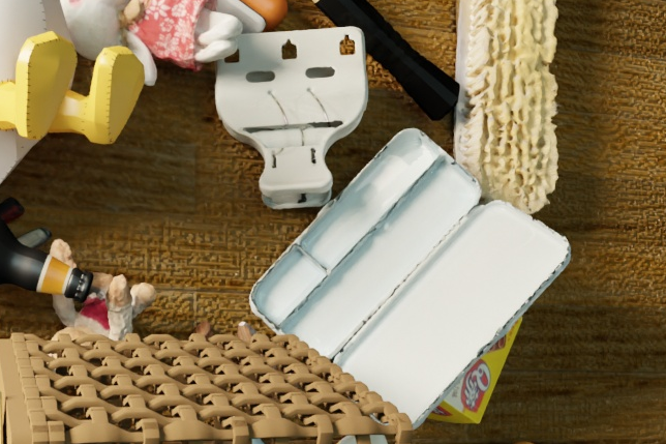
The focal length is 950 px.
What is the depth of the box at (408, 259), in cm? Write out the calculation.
Opposite edges: (476, 180), (321, 354)
Actual size ~ 18.8 cm
Apparent size = sqrt((476 - 321)**2 + (354 - 180)**2) = 233 px
Distance from the camera = focal length * actual size / apparent size = 950 * 18.8 / 233 = 76.7 cm
